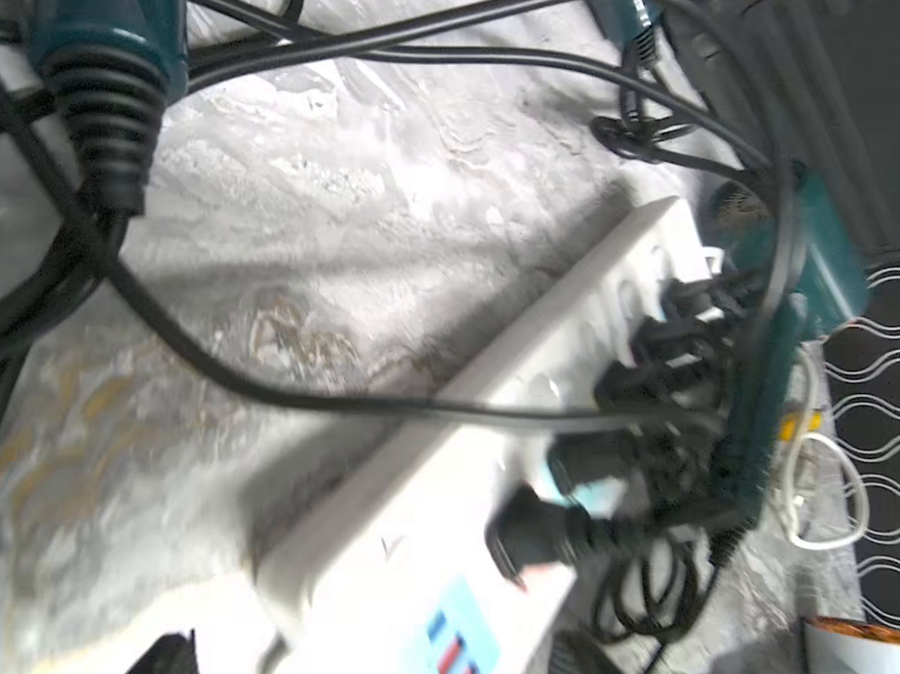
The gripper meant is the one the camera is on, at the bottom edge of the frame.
Question: Fingertips to the power strip at 393,573, what's the distance, in inches?
Answer: approx. 2.0 inches

